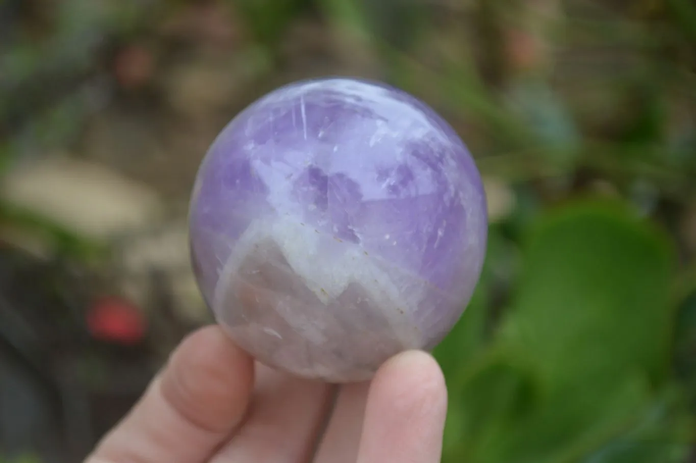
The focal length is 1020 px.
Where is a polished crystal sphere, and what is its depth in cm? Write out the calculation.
Position in the image: (336, 228)
Edge pixels: (257, 358), (417, 101)
Span in pixels = sqrt((417 - 257)^2 + (358 - 101)^2) = 303 px
Real span: about 6.5 cm
Depth = focal length * real span / span in pixels = 1020 * 6.5 / 303 = 21.9 cm
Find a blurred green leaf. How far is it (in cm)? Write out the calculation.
Position in the image: (594, 295)
Edge pixels: (582, 380), (607, 203)
Span in pixels = sqrt((607 - 582)^2 + (380 - 203)^2) = 179 px
Real span: about 5.9 cm
Depth = focal length * real span / span in pixels = 1020 * 5.9 / 179 = 33.6 cm
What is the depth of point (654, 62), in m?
0.389
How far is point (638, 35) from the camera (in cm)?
39.0
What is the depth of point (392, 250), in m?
0.215
